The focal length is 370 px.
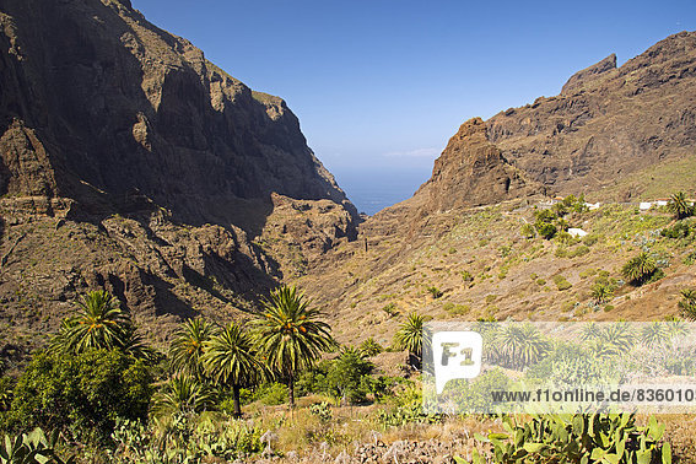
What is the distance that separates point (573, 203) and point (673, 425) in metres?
69.2

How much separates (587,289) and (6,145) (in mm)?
86896

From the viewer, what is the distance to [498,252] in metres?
62.0

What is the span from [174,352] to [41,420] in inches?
567

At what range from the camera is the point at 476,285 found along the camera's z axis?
55249 millimetres

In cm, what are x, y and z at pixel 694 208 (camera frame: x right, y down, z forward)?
(3749, -259, 4059)

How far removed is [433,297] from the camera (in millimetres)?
59015

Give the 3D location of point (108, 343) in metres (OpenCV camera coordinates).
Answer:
(-17.17, 7.97, 26.81)

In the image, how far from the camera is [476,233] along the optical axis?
72.8 m

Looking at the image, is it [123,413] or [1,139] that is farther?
[1,139]

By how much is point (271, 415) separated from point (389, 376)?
18.0 meters

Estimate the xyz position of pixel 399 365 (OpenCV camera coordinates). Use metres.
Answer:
(4.83, 12.45, 34.93)

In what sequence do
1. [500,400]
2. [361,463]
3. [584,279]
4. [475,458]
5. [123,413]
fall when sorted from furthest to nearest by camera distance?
1. [584,279]
2. [123,413]
3. [500,400]
4. [361,463]
5. [475,458]

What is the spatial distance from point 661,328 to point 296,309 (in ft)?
65.3

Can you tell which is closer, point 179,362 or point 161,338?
point 179,362

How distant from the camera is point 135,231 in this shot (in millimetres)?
69759

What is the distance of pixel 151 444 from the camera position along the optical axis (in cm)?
932

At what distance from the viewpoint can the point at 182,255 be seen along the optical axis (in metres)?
72.6

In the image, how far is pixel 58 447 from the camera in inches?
368

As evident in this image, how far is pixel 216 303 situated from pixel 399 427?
6185cm

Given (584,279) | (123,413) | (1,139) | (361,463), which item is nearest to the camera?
(361,463)

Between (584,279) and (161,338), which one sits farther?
(161,338)

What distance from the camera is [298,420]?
1386cm
